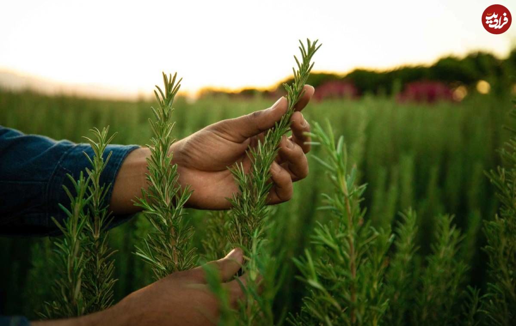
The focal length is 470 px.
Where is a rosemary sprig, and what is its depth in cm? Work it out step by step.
Pixel: (263, 161)
Opposite edges: (234, 242), (309, 40)
Size in pixels = √((309 − 234)² + (242 − 40)²) = 215 px
Real size ≈ 19.0 cm
Depth = focal length × real size ÷ size in pixels = 470 × 19.0 ÷ 215 = 41.5 cm
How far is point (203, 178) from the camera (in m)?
0.557
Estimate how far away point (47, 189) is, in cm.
54.6
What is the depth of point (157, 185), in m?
0.400
